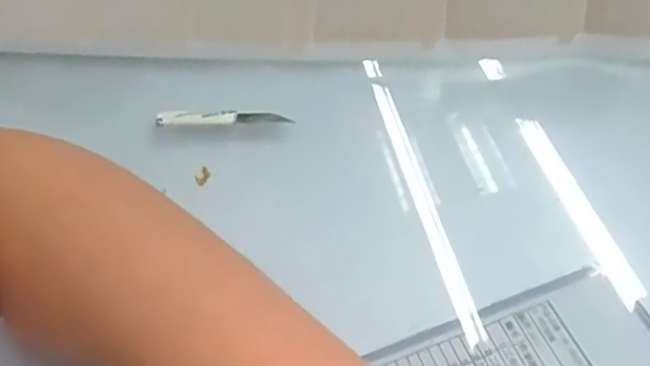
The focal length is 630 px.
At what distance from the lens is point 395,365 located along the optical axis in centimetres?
27.4

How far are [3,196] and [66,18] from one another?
26.8 cm

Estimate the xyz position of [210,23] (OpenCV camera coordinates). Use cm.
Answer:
(-7.6, -10.6, 41.8)

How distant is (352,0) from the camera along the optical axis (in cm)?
39.1

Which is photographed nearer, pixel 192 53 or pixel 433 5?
pixel 433 5

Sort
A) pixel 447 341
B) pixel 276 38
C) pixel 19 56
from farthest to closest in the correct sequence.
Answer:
pixel 19 56
pixel 276 38
pixel 447 341

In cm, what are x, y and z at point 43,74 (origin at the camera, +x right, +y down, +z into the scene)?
(-20.0, -7.7, 44.6)

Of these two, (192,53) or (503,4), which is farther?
(192,53)

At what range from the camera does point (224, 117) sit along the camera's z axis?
0.370 meters

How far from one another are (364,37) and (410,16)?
0.032 meters

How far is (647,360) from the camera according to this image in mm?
263

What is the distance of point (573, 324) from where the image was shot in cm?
27.7

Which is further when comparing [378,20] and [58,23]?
[58,23]

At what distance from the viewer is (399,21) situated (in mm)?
385

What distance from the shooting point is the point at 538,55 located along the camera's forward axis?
1.232ft

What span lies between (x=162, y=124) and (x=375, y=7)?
149 millimetres

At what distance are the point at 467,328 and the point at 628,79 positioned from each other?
0.617 feet

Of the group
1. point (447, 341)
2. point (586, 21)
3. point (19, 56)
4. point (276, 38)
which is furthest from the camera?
point (19, 56)

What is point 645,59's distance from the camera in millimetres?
366

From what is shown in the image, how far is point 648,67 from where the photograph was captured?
14.38 inches

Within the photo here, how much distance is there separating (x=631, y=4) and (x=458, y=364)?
0.234m

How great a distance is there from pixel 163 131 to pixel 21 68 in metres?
0.155

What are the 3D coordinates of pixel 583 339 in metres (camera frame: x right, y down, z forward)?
(0.112, 0.068, 0.272)
